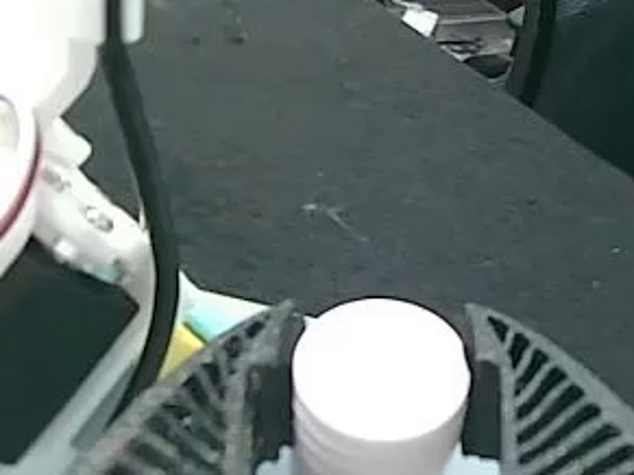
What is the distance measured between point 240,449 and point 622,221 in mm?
399

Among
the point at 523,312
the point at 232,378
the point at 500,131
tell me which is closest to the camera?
the point at 232,378

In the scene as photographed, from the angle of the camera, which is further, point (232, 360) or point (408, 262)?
point (408, 262)

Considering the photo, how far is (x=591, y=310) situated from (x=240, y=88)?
0.670ft

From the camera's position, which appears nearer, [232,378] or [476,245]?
[232,378]

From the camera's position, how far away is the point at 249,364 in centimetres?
11.3

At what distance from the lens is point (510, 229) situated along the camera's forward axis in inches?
17.55

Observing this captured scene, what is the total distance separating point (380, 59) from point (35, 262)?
44.4cm

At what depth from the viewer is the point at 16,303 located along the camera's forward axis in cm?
12.0

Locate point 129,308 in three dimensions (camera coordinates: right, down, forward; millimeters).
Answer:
(-24, 9, 131)

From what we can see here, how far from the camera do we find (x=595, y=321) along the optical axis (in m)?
0.41

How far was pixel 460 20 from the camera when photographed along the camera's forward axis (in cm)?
220.6

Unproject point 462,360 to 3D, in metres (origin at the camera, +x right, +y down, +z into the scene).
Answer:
(0.018, 0.015, 0.120)

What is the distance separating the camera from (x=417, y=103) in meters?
0.52

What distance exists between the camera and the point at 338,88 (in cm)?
51.4

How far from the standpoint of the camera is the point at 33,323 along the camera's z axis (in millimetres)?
123

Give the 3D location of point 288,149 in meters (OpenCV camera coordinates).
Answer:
(-0.013, -0.041, 0.462)

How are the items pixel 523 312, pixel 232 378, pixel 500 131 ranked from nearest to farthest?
pixel 232 378, pixel 523 312, pixel 500 131

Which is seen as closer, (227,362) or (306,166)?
(227,362)

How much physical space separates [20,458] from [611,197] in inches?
15.74

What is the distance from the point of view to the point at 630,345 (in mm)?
399

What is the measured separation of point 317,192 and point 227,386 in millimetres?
331

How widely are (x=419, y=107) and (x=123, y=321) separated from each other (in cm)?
39.8
